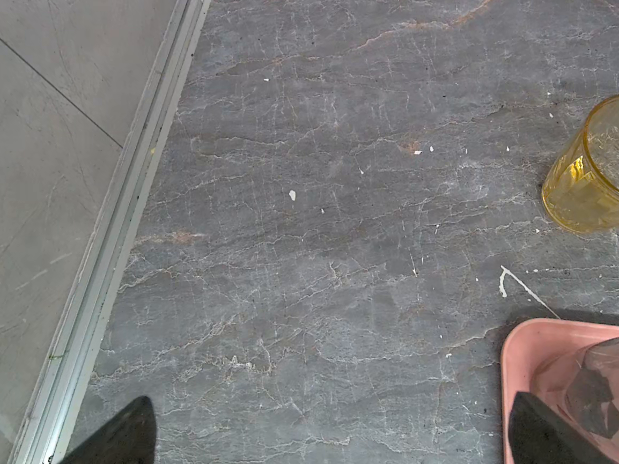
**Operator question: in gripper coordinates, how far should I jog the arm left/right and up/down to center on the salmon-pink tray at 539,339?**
right: 16.8 cm, then down: 12.5 cm

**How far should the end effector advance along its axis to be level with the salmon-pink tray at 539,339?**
about 15.4 cm

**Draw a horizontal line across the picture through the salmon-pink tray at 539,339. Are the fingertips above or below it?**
below

